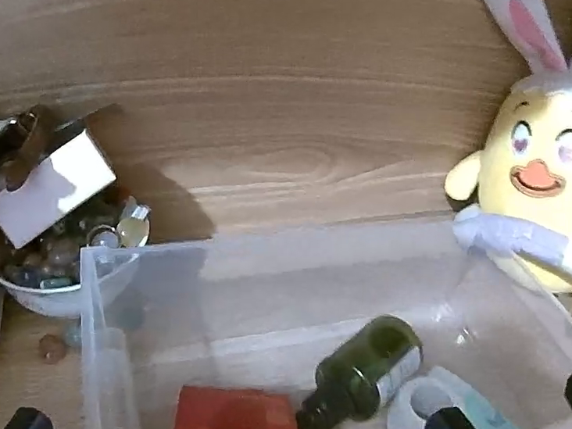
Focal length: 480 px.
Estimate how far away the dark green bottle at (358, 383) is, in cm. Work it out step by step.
Physical size ≈ 3.9 cm
Endpoints: (332, 352), (379, 409)
Size in the image = √((379 - 332)² + (409 - 352)²) = 74 px
Depth = focal length × physical size / size in the image = 480 × 3.9 / 74 = 25.3 cm
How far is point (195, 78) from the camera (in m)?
0.305
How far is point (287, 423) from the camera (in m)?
0.207
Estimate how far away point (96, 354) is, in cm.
19.0
